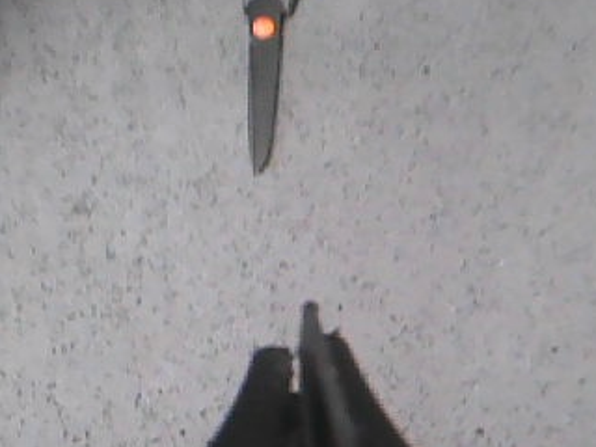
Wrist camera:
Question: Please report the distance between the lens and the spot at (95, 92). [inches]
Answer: 15.9 in.

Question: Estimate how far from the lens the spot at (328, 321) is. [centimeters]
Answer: 34.8 cm.

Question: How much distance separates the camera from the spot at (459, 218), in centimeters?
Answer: 37.5 cm.

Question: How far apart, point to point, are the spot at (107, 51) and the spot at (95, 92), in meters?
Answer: 0.025 m.

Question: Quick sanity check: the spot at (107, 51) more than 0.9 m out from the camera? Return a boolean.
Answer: False

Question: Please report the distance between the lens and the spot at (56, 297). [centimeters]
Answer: 34.9 cm.

